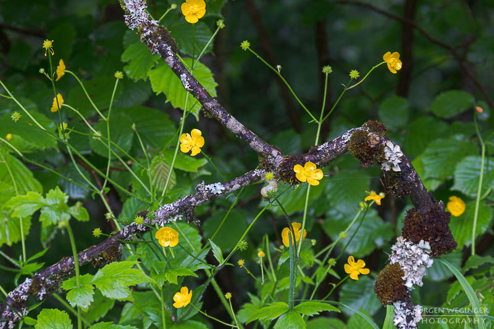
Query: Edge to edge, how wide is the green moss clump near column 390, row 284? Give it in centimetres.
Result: 2.6
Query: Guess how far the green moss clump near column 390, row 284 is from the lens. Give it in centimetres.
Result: 45.5
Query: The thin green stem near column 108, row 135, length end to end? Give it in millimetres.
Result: 104
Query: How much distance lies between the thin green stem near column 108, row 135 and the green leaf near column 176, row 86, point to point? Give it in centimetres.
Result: 11.5
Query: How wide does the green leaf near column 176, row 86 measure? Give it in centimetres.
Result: 7.0
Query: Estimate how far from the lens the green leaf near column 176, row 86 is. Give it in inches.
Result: 22.5
